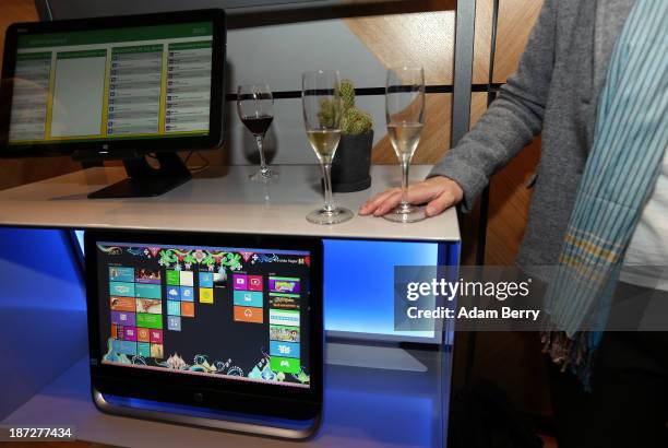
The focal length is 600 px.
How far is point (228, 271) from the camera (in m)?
1.029
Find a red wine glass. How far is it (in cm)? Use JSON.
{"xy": [258, 120], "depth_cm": 123.2}
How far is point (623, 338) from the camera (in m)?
0.992
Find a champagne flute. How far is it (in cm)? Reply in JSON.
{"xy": [323, 134], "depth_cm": 90.6}
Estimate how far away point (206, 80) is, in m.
1.103
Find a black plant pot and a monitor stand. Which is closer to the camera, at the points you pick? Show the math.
Black plant pot: at (353, 163), depth ≈ 109.6 cm
Monitor stand: at (147, 178), depth ≈ 123.3 cm
Compare the depths: 109.6 < 123.3
Closer to the camera: black plant pot
